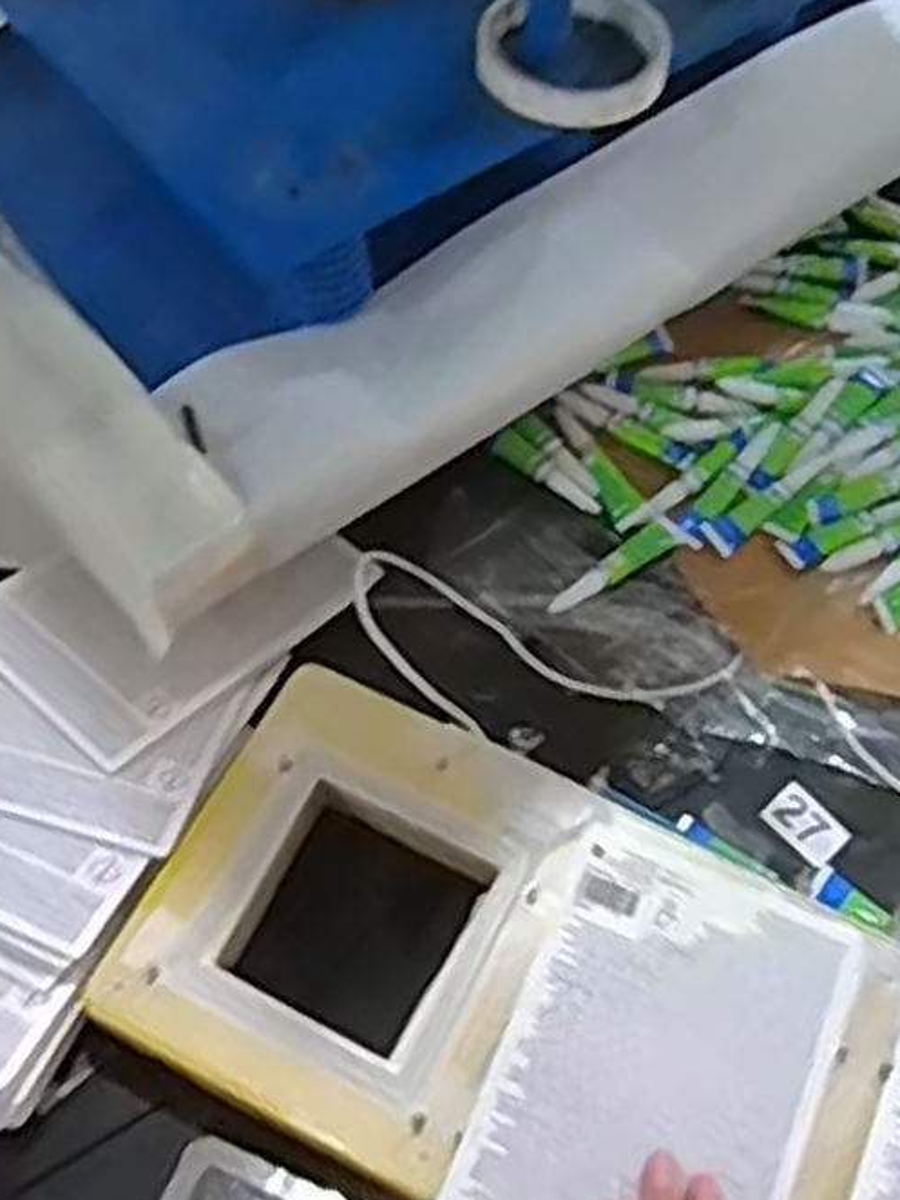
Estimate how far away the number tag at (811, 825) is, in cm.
59.9
